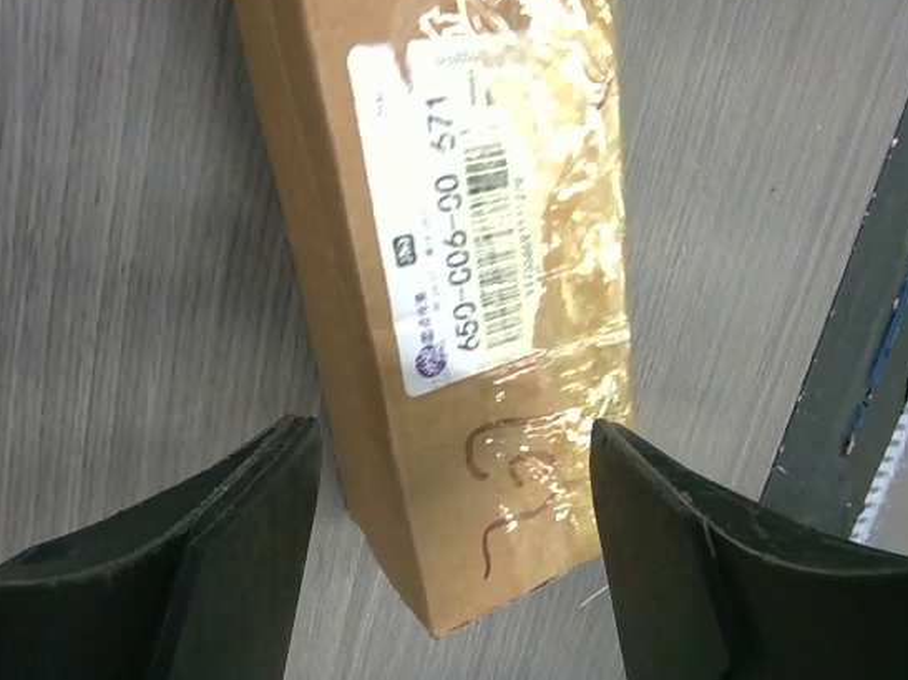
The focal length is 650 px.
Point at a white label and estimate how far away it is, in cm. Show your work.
Pixel: (445, 158)
Opposite edges: (426, 40), (484, 370)
Apparent size = sqrt((484 - 426)^2 + (370 - 40)^2) = 335 px
Actual size: about 7.3 cm
Depth = focal length * actual size / apparent size = 650 * 7.3 / 335 = 14.2 cm
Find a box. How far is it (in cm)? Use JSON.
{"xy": [435, 87], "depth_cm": 13.2}
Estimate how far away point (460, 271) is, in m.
0.147
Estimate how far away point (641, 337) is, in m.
0.279
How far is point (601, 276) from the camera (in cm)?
16.6
